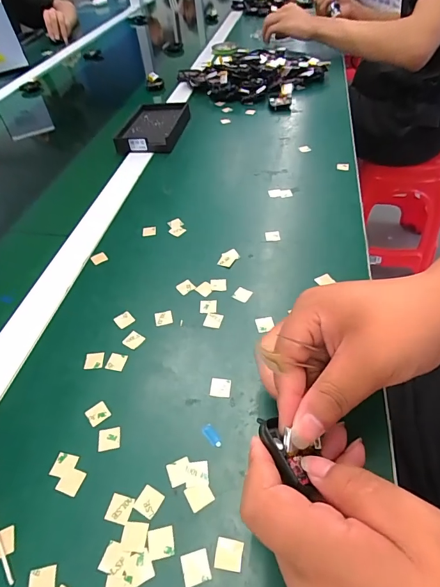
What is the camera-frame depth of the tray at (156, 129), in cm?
60.2
